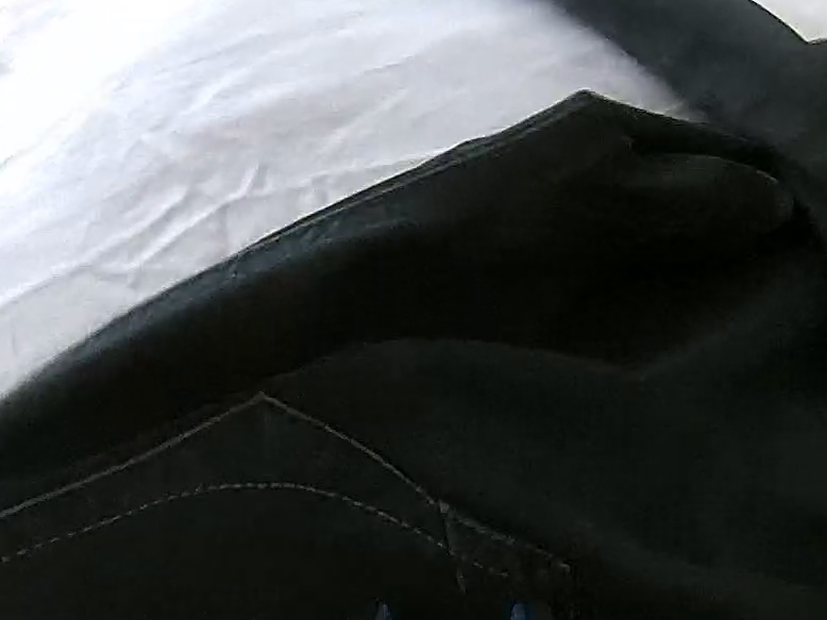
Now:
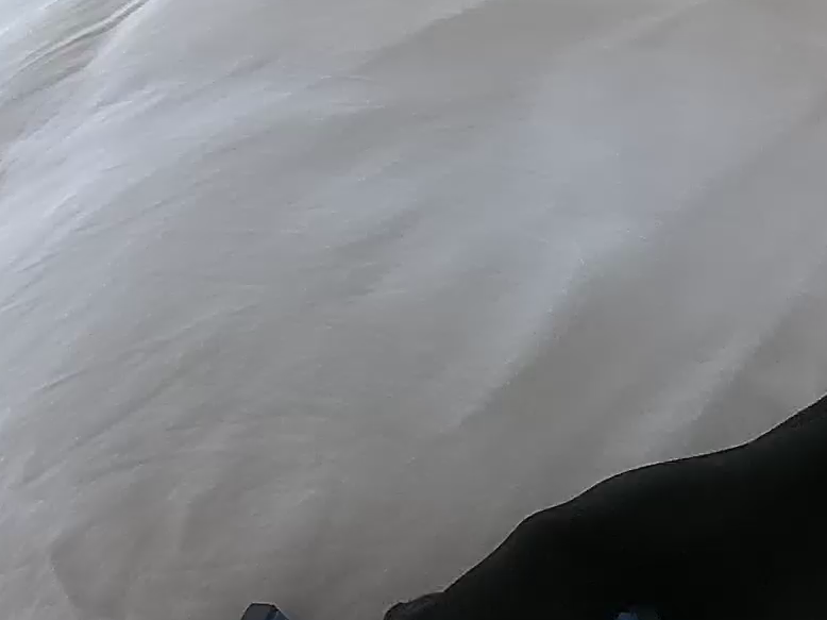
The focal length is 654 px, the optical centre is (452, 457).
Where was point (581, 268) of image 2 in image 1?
[480, 99]
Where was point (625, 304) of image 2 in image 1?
[506, 116]
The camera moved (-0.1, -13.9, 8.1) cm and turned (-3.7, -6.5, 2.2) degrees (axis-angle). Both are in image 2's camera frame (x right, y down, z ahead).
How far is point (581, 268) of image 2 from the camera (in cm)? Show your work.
Same point in image 1: (480, 99)
Lens distortion: too large to triangulate
Depth ~ 19.4 cm
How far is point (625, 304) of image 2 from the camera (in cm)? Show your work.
Same point in image 1: (506, 116)
Lens distortion: too large to triangulate
Depth ~ 18.9 cm
